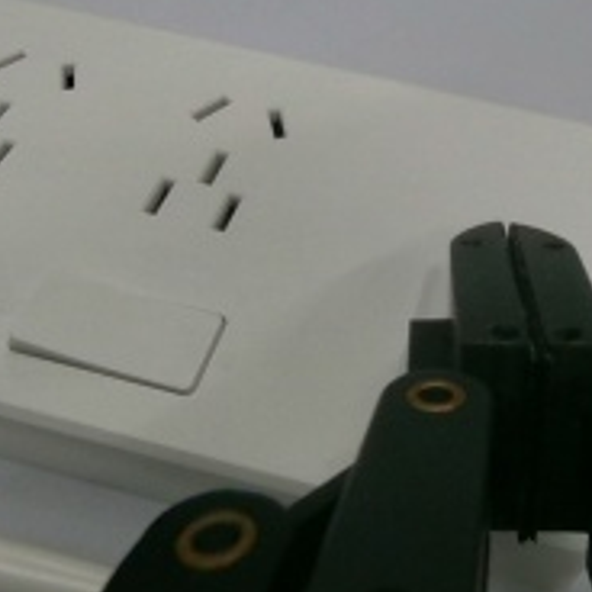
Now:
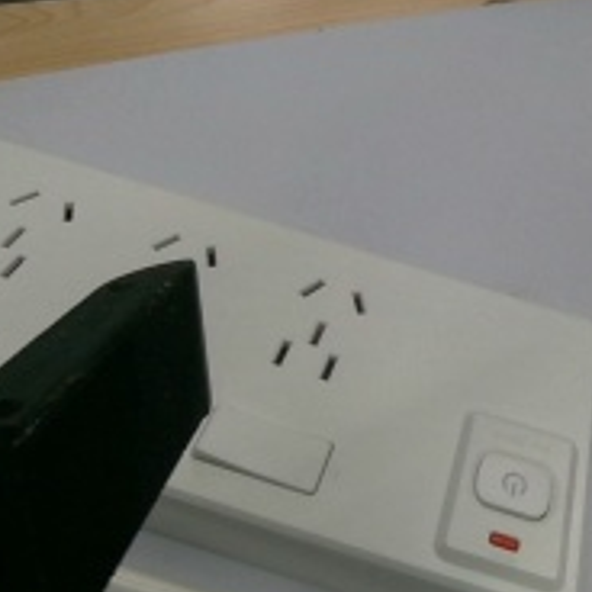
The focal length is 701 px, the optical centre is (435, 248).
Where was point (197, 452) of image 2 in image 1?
[20, 343]
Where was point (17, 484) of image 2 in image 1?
on the gripper
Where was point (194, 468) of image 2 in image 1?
[14, 366]
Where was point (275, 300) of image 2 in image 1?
[155, 128]
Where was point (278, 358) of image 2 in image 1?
[153, 205]
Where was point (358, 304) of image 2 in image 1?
[277, 125]
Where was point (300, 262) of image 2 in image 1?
[196, 76]
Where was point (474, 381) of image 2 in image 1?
[444, 219]
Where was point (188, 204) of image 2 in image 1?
[41, 12]
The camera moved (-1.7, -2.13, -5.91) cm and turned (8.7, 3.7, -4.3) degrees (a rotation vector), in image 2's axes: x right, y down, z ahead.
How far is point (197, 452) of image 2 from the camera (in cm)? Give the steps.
Same point in image 1: (20, 343)
Lens distortion: small
Corrected for the turn = (20, 343) rotated by (-8.7, -3.7, 4.3) degrees = (-68, 425)
Disparity in x = -68 − 197 = -265 px
Pixels from centre = -68 − 435 = -503 px
Depth = (focal length × move right − pixels from centre × move ahead) ÷ disparity = (701 × (-1.7) − (-503) × (-5.91)) ÷ (-265) = (-1191.7 − 2972.73) ÷ (-265) = -4164.43 ÷ (-265) = 15.7 cm
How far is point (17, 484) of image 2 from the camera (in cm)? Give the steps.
Same point in image 1: it moves with the camera, so can't triangulate
Depth ≈ 6.1 cm
